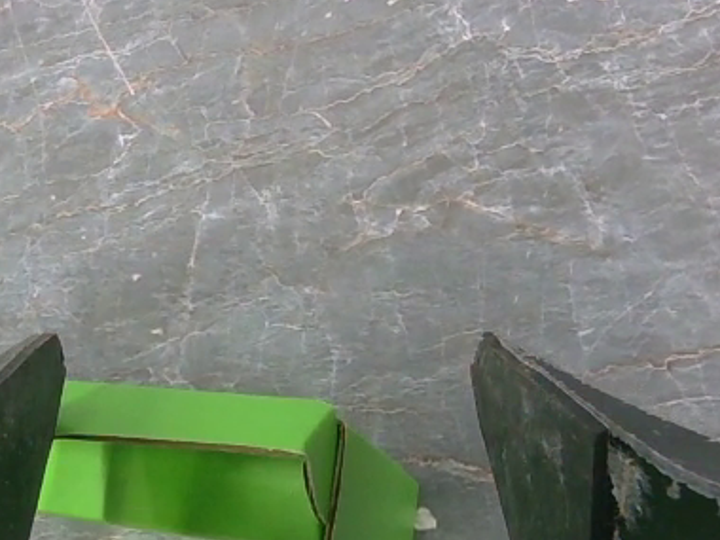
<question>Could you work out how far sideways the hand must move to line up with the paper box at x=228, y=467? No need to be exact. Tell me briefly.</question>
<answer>8 millimeters left, roughly.</answer>
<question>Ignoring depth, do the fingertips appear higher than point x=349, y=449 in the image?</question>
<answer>Yes.</answer>
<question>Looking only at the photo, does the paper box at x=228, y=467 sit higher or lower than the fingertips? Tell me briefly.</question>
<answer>In the photo, the paper box at x=228, y=467 appears lower than the fingertips.</answer>
